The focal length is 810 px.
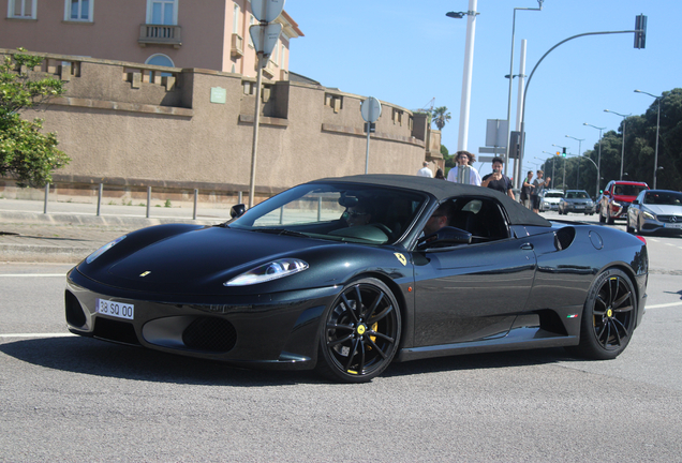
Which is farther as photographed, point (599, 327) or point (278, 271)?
point (599, 327)

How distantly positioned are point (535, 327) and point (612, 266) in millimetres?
941

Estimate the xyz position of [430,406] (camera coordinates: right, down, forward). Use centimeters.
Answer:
(49, 96, 443)

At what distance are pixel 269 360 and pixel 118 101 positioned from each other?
23.1 metres

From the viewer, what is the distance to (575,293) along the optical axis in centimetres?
594

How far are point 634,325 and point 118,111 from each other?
72.7ft

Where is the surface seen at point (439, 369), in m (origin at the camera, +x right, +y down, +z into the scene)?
(0.66, 0.93, 5.47)

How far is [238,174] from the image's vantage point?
27.8 m

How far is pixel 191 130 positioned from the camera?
2697 cm

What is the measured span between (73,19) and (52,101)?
1333 cm

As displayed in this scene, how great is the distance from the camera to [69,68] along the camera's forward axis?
83.0 ft

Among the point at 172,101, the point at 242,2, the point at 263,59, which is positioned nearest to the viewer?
the point at 263,59

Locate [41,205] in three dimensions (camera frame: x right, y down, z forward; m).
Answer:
(-7.66, -0.67, 20.73)

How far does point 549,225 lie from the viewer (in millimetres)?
6250

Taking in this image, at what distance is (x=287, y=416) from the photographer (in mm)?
3979

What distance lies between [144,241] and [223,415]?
1717 mm

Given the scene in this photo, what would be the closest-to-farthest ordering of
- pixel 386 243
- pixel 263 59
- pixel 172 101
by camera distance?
pixel 386 243, pixel 263 59, pixel 172 101

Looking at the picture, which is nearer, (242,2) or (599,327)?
(599,327)

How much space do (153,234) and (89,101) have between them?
21609 millimetres

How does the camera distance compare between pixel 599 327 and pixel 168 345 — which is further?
pixel 599 327

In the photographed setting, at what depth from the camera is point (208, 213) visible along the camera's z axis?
23.2m

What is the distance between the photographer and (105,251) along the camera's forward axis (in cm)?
518

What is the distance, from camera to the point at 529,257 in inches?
224
